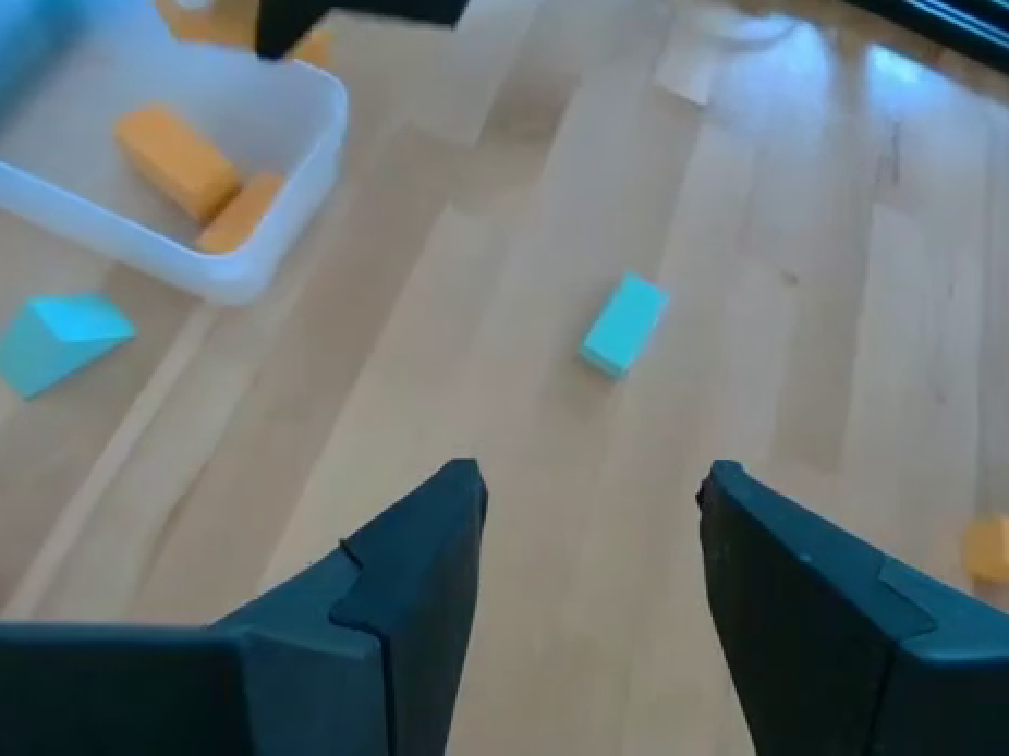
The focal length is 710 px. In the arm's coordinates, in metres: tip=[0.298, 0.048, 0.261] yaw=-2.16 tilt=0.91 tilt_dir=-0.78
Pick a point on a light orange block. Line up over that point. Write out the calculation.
Light orange block: pixel (179, 160)
Where the gripper would land: (418, 692)
Error right in the image: about -0.156 m
Error up in the image: about 0.257 m
Image right, in the arm's axes = (cos(yaw), sin(yaw)) = (cos(-2.16), sin(-2.16)) = (-0.556, -0.831)
Image up, in the arm's axes = (-sin(yaw), cos(yaw)) = (0.831, -0.556)
Move = error right * image right + error up * image up = -0.156 * (-0.556, -0.831) + 0.257 * (0.831, -0.556) = (0.300, -0.013) m
Goal = tip + move = (0.298, 0.048) + (0.300, -0.013) = (0.598, 0.035) m
Distance to move = sqrt(0.300^2 + (-0.013)^2) = 0.300 m
Lined up to begin with (within 0.02 m)? 0.300 >= 0.02, so no
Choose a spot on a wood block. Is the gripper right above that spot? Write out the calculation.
Wood block: pixel (1007, 541)
Where the gripper would land: (418, 692)
Error right in the image: about 0.325 m
Error up in the image: about 0.081 m
Image right, in the arm's axes = (cos(yaw), sin(yaw)) = (cos(-2.16), sin(-2.16)) = (-0.556, -0.831)
Image up, in the arm's axes = (-sin(yaw), cos(yaw)) = (0.831, -0.556)
Move = error right * image right + error up * image up = 0.325 * (-0.556, -0.831) + 0.081 * (0.831, -0.556) = (-0.113, -0.315) m
Goal = tip + move = (0.298, 0.048) + (-0.113, -0.315) = (0.185, -0.267) m
Distance to move = sqrt((-0.113)^2 + (-0.315)^2) = 0.335 m
Lined up (within 0.02 m)? 0.335 >= 0.02, so no
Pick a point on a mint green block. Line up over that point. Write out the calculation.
Mint green block: pixel (68, 330)
Where the gripper would land: (418, 692)
Error right in the image: about -0.185 m
Error up in the image: about 0.152 m
Image right, in the arm's axes = (cos(yaw), sin(yaw)) = (cos(-2.16), sin(-2.16)) = (-0.556, -0.831)
Image up, in the arm's axes = (-sin(yaw), cos(yaw)) = (0.831, -0.556)
Move = error right * image right + error up * image up = -0.185 * (-0.556, -0.831) + 0.152 * (0.831, -0.556) = (0.229, 0.069) m
Goal = tip + move = (0.298, 0.048) + (0.229, 0.069) = (0.527, 0.117) m
Distance to move = sqrt(0.229^2 + 0.069^2) = 0.239 m
Lined up to begin with (within 0.02 m)? 0.239 >= 0.02, so no
